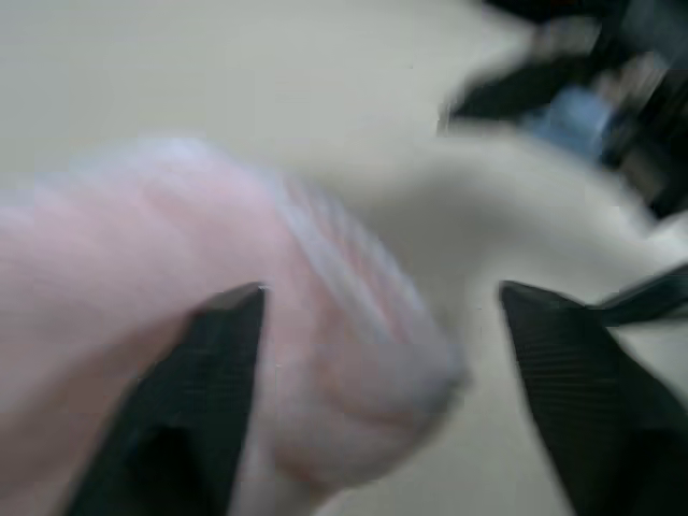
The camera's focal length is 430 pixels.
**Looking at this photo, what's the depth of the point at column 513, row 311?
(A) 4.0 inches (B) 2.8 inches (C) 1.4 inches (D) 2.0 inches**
(A)

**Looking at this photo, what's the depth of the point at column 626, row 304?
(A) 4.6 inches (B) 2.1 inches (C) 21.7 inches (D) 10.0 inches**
(A)

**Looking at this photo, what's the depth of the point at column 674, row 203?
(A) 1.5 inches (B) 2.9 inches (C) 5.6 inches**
(C)

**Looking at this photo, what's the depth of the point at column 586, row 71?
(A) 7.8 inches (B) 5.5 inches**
(B)

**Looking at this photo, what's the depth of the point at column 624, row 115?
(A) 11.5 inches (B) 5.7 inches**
(B)

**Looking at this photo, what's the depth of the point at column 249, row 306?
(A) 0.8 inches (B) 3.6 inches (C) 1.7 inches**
(B)

